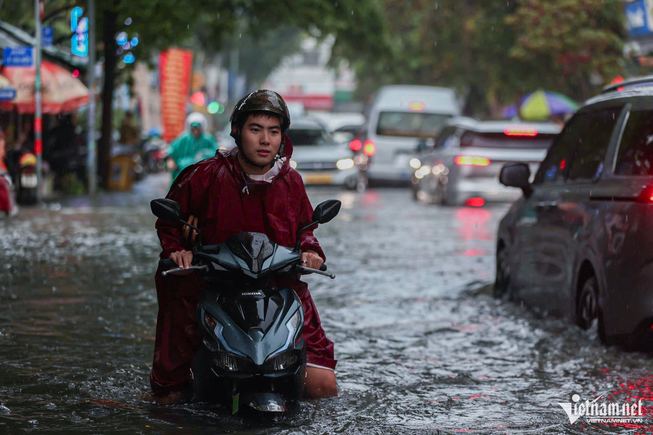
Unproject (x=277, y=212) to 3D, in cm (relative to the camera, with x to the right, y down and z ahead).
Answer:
(-22, -2, 532)

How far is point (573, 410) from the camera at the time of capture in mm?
5805

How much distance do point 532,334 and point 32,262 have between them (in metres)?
5.96

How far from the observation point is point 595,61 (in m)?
32.5

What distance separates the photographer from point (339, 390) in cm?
623

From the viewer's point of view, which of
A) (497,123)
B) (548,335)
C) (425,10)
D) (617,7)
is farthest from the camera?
(425,10)

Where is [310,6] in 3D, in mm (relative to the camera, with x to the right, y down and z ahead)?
(-374, -4888, 27516)

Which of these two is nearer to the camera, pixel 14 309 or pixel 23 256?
pixel 14 309

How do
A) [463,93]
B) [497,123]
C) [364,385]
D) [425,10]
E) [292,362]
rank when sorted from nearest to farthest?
[292,362] → [364,385] → [497,123] → [425,10] → [463,93]

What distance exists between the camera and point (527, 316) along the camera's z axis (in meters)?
8.83

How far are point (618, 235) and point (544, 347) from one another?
43.7 inches

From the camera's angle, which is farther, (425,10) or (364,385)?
(425,10)

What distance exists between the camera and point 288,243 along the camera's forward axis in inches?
211

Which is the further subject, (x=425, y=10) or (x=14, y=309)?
(x=425, y=10)

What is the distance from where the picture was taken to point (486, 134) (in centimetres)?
1967

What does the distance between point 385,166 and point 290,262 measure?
2204cm

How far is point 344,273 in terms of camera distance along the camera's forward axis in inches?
457

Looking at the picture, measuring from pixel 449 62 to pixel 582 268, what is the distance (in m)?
33.9

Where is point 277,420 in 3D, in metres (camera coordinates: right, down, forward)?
(-0.22, 0.91, 5.32)

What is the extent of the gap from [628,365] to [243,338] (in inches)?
115

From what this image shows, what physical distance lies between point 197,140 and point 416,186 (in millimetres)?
9763

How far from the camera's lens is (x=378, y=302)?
973 cm

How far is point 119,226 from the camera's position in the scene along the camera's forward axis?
16938 mm
